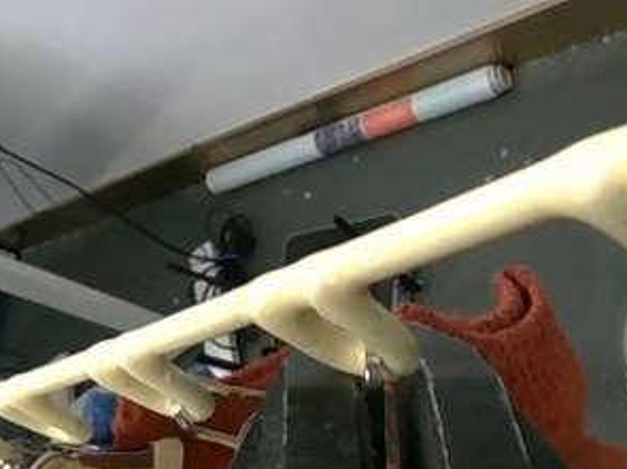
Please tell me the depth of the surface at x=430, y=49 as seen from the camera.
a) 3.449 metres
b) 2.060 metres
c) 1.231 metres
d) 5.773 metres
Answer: c
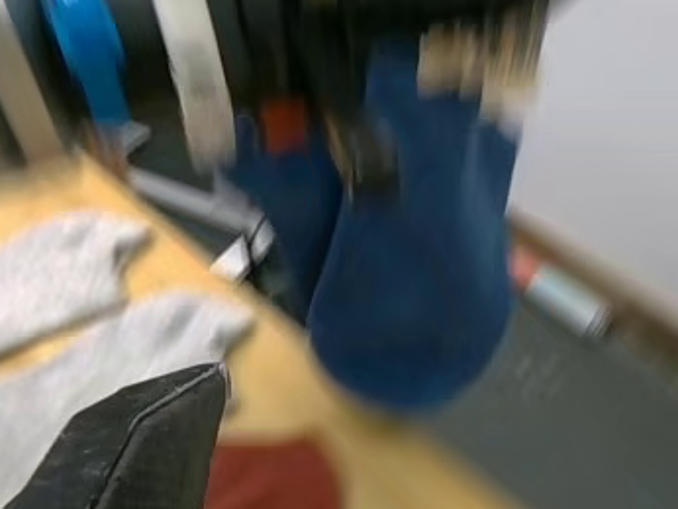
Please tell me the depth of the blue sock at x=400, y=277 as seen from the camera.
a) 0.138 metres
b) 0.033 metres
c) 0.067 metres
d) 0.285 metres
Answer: d
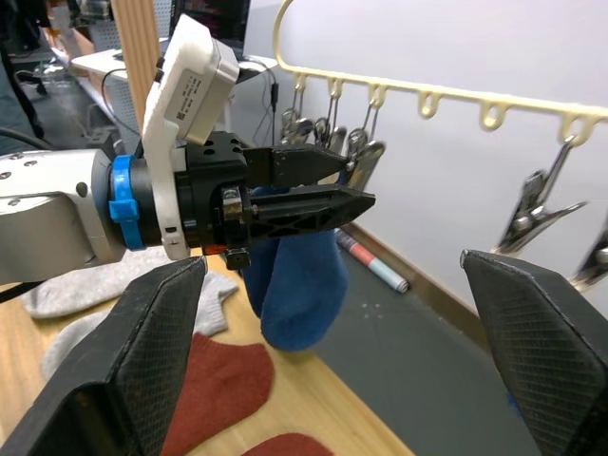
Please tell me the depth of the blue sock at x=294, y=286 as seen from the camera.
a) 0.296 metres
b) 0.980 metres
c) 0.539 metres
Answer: a
